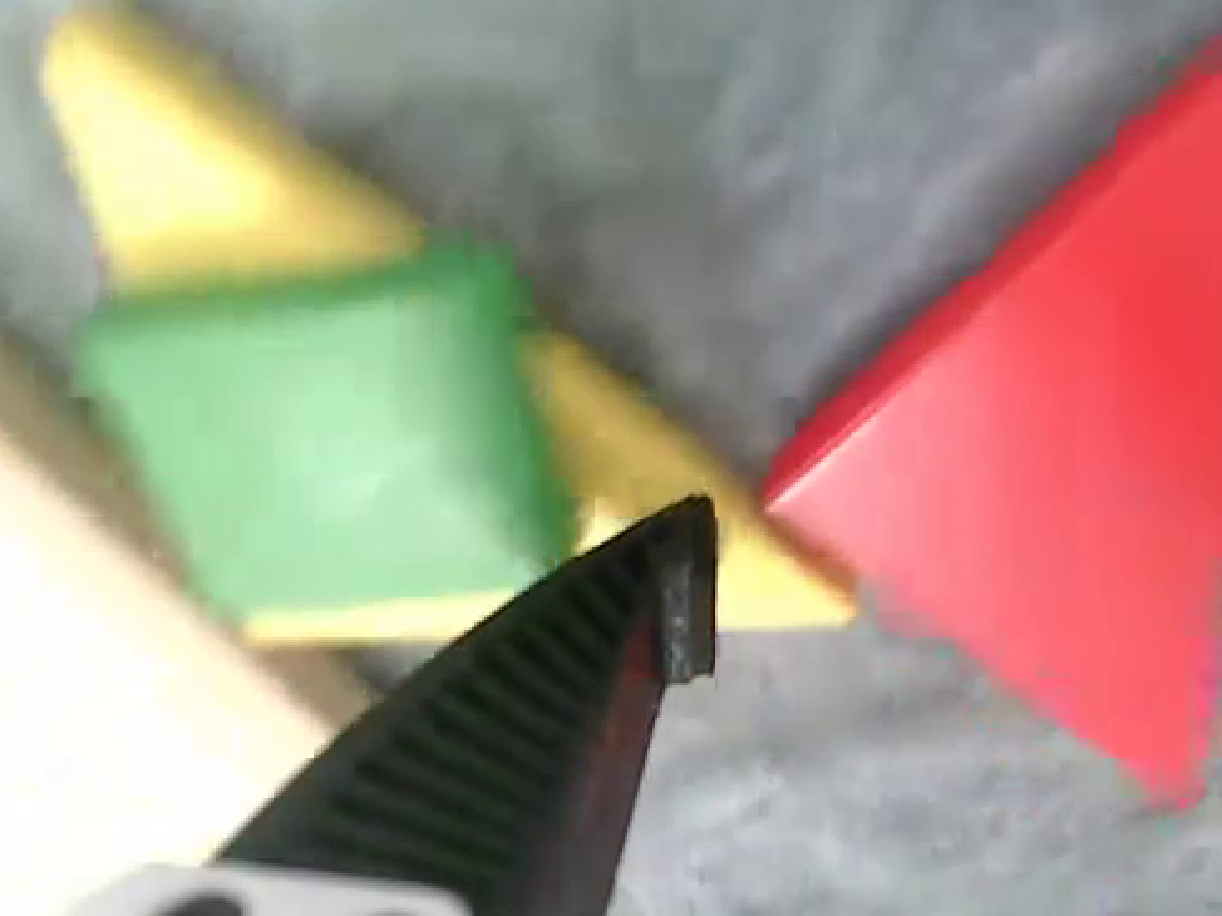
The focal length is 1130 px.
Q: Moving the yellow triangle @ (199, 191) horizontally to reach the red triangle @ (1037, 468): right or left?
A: right
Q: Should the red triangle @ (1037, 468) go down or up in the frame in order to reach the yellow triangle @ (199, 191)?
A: up
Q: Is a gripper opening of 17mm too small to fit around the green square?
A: yes
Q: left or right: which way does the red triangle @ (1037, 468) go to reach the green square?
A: left
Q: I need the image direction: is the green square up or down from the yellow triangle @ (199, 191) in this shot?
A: down
